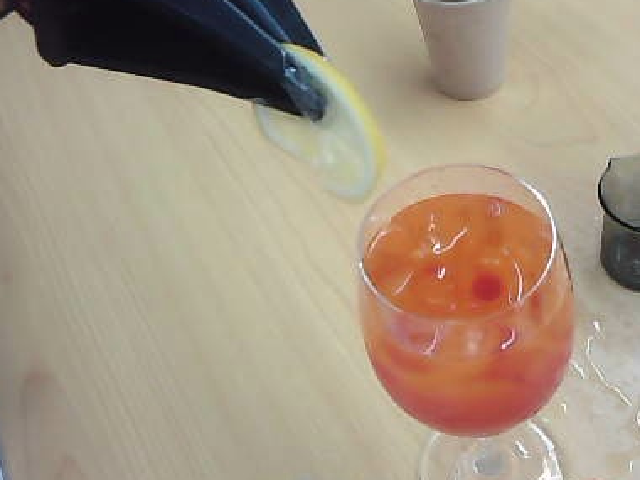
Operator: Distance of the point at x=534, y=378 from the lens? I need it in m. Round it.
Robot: 0.24
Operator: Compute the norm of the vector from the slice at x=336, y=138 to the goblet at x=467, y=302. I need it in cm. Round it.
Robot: 7
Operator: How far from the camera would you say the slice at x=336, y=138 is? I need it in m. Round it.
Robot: 0.22
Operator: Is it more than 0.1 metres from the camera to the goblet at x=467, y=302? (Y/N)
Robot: Y.
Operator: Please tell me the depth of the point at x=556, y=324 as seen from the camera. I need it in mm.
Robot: 240
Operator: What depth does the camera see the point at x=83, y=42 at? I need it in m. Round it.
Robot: 0.23
